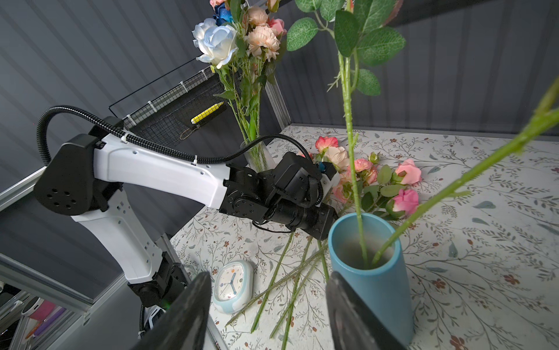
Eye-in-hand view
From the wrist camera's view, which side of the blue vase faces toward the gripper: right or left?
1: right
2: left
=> 2
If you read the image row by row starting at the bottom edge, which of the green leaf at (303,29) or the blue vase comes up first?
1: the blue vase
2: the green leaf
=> 1
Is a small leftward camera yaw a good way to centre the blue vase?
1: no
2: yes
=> 1
